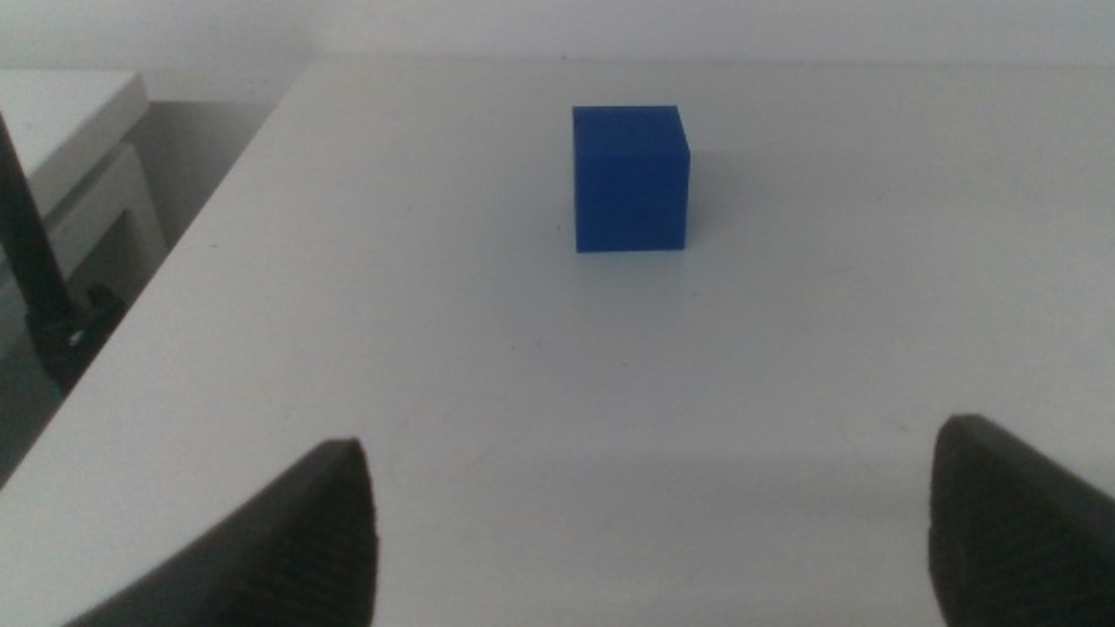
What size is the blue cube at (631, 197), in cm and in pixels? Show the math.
Actual span ≈ 6.7 cm
Edge pixels: (630, 108), (633, 250)
Span in pixels = √((633 - 630)² + (250 - 108)²) = 142 px
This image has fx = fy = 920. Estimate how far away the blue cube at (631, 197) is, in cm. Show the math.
Depth = focal length · actual span / span in pixels = 920 · 6.7 / 142 = 43.4 cm
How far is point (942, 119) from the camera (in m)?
0.559
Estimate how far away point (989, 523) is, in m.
0.101
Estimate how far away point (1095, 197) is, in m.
0.481
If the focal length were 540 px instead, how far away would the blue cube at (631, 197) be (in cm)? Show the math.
Depth = focal length · actual span / span in pixels = 540 · 6.7 / 142 = 25.5 cm
